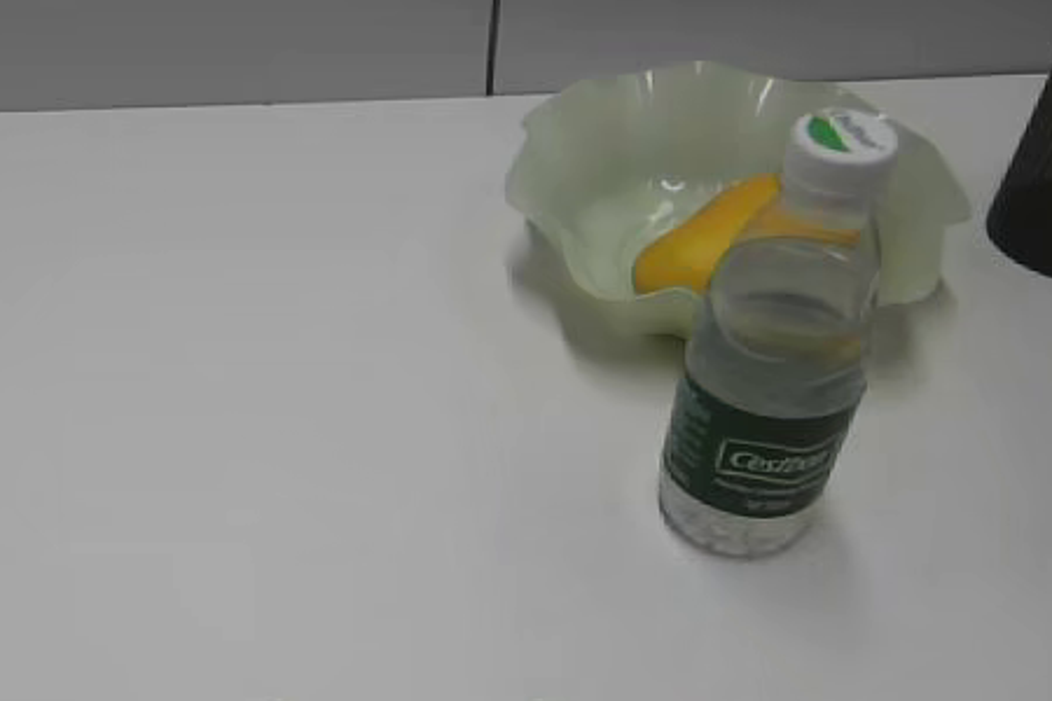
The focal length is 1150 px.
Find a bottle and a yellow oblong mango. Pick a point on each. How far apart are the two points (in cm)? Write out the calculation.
Bottle: at (772, 386), depth ≈ 39.0 cm
Yellow oblong mango: at (683, 258), depth ≈ 52.1 cm
Difference across the image ≈ 7.0 cm
Depth difference = 52.1 - 39.0 = 13.1 cm
Straight-line distance = √(difference across the image² + depth difference²) = √(7.0² + 13.1²) = 14.9 cm
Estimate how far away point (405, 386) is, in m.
0.523
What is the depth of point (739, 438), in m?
0.407
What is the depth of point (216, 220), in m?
0.616
